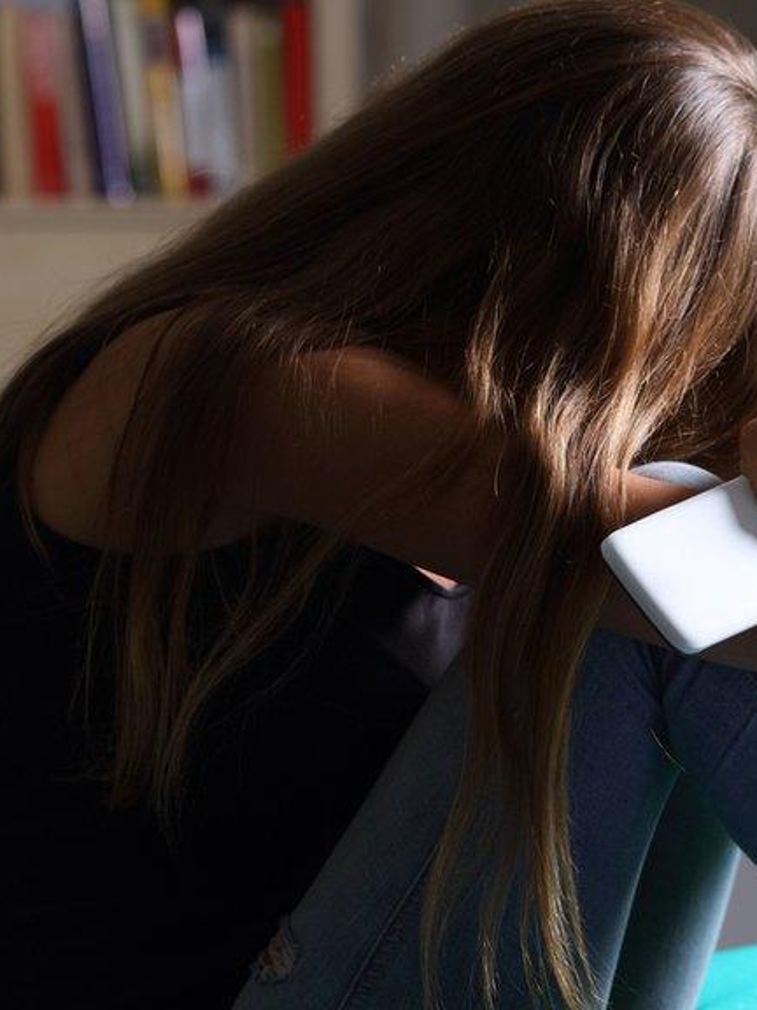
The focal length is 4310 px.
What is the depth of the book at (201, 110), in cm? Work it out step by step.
Edge pixels: (197, 4), (217, 196)
Actual span: about 17.2 cm
Span in pixels = sqrt((217 - 197)^2 + (196 - 4)^2) = 193 px
Depth = focal length * actual span / span in pixels = 4310 * 17.2 / 193 = 384.1 cm
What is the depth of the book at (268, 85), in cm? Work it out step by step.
Edge pixels: (268, 16), (270, 169)
Actual span: about 13.8 cm
Span in pixels = sqrt((270 - 268)^2 + (169 - 16)^2) = 153 px
Depth = focal length * actual span / span in pixels = 4310 * 13.8 / 153 = 388.7 cm
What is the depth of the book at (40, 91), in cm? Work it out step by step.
Edge pixels: (36, 7), (49, 197)
Actual span: about 16.9 cm
Span in pixels = sqrt((49 - 36)^2 + (197 - 7)^2) = 190 px
Depth = focal length * actual span / span in pixels = 4310 * 16.9 / 190 = 383.4 cm
